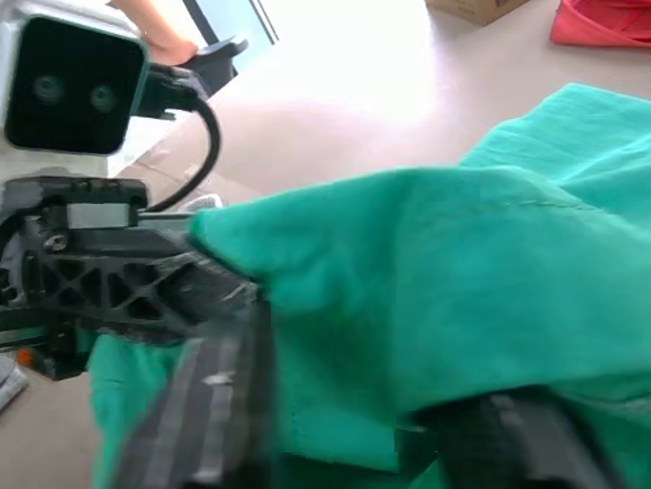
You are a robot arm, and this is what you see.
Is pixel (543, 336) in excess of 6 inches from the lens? Nope.
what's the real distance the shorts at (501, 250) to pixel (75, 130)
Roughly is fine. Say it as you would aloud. Five inches.
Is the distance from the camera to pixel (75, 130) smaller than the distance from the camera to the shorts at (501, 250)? Nope.
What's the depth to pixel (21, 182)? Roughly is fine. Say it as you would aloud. Six inches.
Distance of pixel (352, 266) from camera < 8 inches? Yep.
